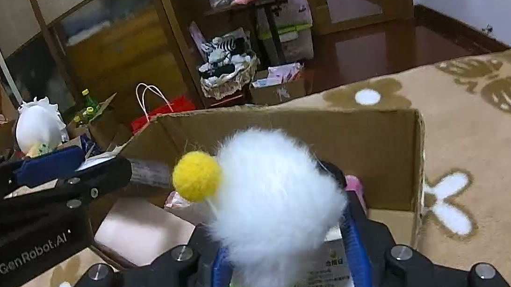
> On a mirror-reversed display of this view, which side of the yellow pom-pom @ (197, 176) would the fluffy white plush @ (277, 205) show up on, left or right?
left
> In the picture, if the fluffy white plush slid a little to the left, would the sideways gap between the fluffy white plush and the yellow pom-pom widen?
no
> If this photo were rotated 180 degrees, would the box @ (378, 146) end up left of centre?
yes
